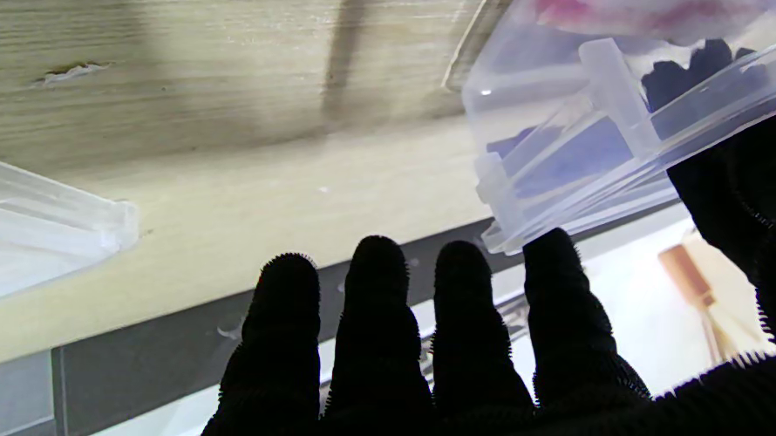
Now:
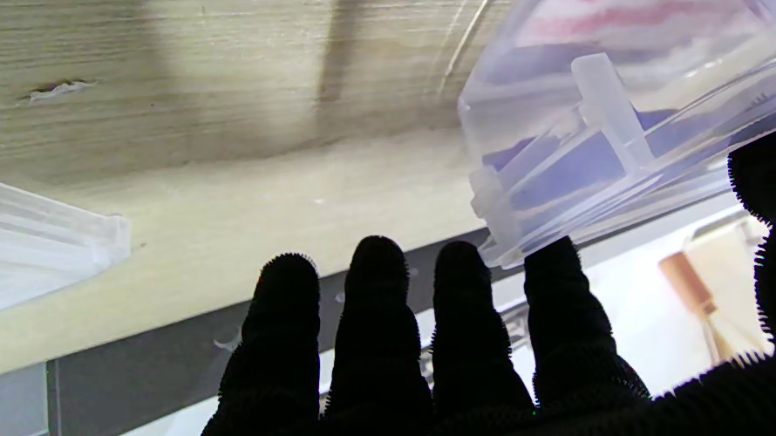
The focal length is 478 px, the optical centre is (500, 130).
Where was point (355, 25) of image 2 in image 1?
[364, 11]
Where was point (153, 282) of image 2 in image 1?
[158, 270]
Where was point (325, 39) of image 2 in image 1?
[334, 25]
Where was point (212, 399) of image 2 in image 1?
[216, 387]
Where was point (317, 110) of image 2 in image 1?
[325, 96]
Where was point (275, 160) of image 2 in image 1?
[281, 147]
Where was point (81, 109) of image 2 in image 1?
[94, 92]
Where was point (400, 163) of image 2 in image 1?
[404, 152]
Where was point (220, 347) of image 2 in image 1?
[223, 335]
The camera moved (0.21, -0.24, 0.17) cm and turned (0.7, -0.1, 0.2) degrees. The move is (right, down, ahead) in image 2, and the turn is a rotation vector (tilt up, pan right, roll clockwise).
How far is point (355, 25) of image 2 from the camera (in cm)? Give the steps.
Same point in image 1: (364, 11)
Lens distortion: small
Without the rotation = (364, 11) rotated by (-0.7, 0.1, -0.2) degrees = (365, 18)
Disparity in x = 365 - 355 = 10 px
Pixels from centre = 365 - 500 = -135 px
Depth = (focal length * move right - pixels from centre * move ahead) / disparity = (478 * 0.21 - (-135) * 0.17) / 10 = (100.38 - (-22.95)) / 10 = 123.33 / 10 = 12.3 cm
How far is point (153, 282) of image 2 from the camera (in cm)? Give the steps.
Same point in image 1: (158, 270)
Lens distortion: small
Without the rotation = (158, 270) rotated by (-0.7, 0.1, -0.2) degrees = (159, 277)
Disparity in x = 159 - 153 = 6 px, too small to triangulate
Estimated depth: about 27.2 cm
